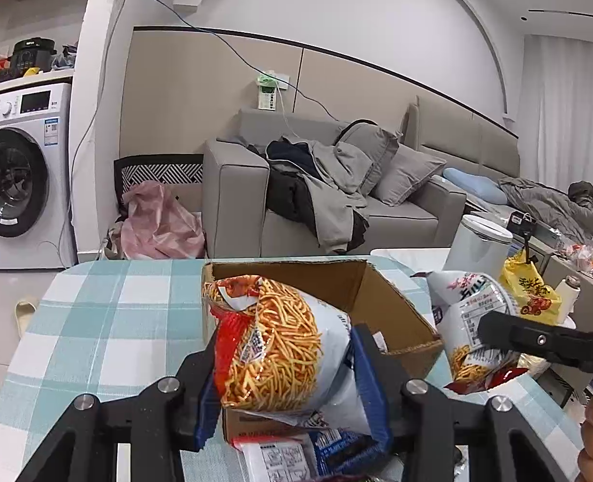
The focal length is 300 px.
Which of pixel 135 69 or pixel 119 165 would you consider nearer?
pixel 135 69

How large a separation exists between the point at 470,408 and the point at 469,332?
11.8cm

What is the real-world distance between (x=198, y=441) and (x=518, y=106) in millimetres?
4671

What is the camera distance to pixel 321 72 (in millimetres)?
2000

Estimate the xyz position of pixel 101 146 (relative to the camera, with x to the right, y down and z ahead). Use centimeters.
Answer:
(-102.3, -50.7, 126.3)

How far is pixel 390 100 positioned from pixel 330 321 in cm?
267.8

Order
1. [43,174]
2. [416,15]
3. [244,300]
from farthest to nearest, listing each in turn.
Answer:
1. [416,15]
2. [43,174]
3. [244,300]

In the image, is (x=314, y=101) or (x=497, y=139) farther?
(x=497, y=139)

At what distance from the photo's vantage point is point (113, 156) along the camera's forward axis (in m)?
1.554

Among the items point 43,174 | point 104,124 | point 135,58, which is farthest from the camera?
point 135,58

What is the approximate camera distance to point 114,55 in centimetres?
110.4

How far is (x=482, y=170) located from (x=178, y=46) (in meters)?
3.221

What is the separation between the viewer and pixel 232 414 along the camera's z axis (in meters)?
0.238

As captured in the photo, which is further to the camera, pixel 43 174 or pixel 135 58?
pixel 135 58

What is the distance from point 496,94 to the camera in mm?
2751

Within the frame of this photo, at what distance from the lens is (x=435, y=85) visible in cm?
238.8

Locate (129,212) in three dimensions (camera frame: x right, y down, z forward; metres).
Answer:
(-1.155, -0.206, 1.821)

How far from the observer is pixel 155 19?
53.85 inches

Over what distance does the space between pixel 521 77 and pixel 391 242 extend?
11.557ft

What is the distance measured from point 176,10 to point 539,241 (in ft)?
8.481

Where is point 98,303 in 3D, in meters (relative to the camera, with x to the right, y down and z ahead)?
(-0.346, 0.107, 0.429)

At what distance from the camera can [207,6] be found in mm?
1458

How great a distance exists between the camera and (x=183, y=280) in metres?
0.548
